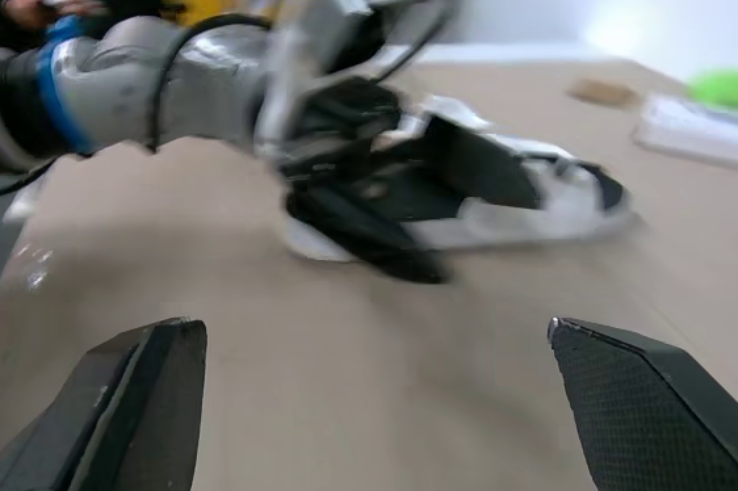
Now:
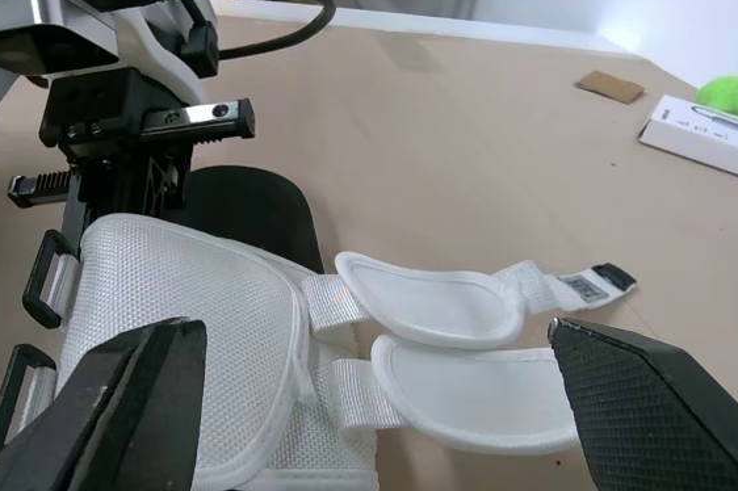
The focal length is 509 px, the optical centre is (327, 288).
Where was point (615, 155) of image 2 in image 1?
[614, 160]
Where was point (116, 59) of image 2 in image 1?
moved
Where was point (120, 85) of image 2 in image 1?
moved
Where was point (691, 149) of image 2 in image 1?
[686, 144]
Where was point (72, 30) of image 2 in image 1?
moved
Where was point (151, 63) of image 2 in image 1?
moved
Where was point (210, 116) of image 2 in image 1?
moved
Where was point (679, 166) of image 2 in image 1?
[678, 162]
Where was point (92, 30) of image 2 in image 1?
moved
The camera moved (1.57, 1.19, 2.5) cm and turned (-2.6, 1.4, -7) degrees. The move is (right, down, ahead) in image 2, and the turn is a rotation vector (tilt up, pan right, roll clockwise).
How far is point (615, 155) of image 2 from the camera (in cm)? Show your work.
Match in image 1: (614, 160)
Lens distortion: too large to triangulate
Depth by eye ≈ 47.5 cm
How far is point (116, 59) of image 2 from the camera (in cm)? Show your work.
Match in image 1: it moved, so can't triangulate
Depth by eye ≈ 17.7 cm
